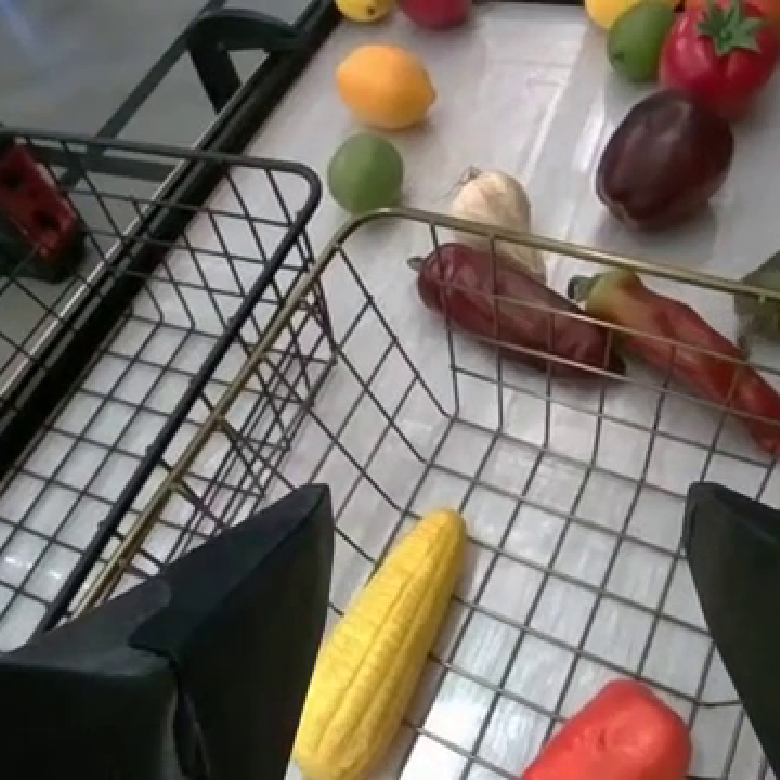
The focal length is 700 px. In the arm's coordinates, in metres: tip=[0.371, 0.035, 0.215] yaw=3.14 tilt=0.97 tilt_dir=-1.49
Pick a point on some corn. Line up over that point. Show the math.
Corn: at (367, 670)
Where the gripper would land: (539, 749)
Gap right in the picture ≈ -0.067 m
Gap up in the picture ≈ 0.025 m
Picture right, in the arm's axes = (cos(yaw), sin(yaw)) = (cos(3.14), sin(3.14)) = (-1.000, 0.002)
Picture up, in the arm's axes = (-sin(yaw), cos(yaw)) = (-0.002, -1.000)
Move = gap right × picture right + gap up × picture up = -0.067 × (-1.000, 0.002) + 0.025 × (-0.002, -1.000) = (0.067, -0.025) m
New position = tip + move = (0.371, 0.035) + (0.067, -0.025) = (0.438, 0.010) m
Distance to move = √(0.067² + (-0.025)²) = 0.072 m
Lined up already (within 0.02 m)? 0.072 ≥ 0.02, so no
